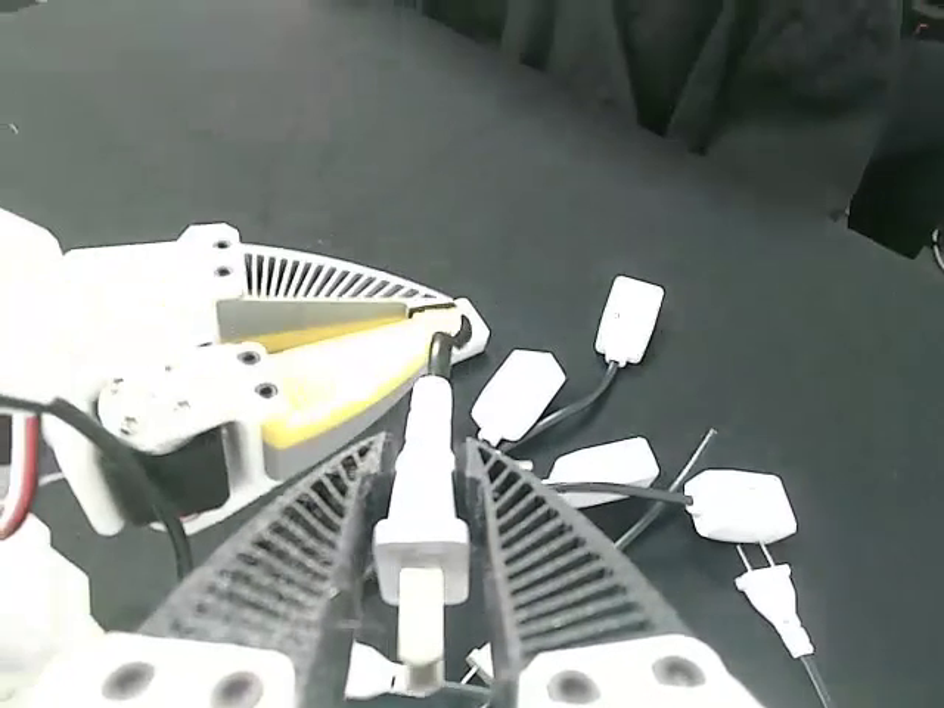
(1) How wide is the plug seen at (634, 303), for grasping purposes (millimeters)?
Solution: Approx. 29 millimeters.
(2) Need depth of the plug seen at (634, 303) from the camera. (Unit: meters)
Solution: Approx. 0.388 meters.
